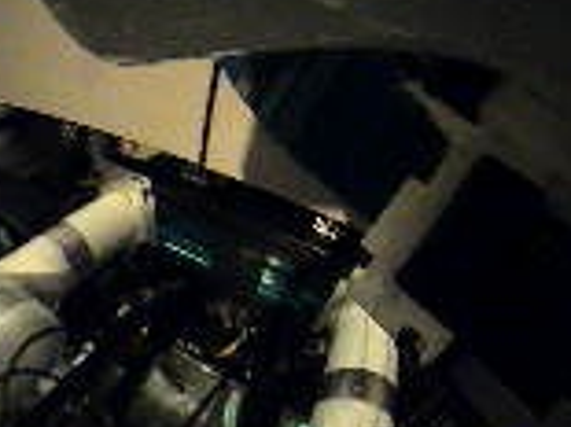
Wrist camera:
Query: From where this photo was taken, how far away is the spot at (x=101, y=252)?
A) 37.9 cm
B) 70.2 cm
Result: A)
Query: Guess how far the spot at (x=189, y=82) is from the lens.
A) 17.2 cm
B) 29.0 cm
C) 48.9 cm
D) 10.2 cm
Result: B)
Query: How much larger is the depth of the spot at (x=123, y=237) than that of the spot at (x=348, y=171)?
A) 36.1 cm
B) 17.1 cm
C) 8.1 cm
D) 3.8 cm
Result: B)
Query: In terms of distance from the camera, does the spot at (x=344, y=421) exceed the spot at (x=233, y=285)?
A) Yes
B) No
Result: B)
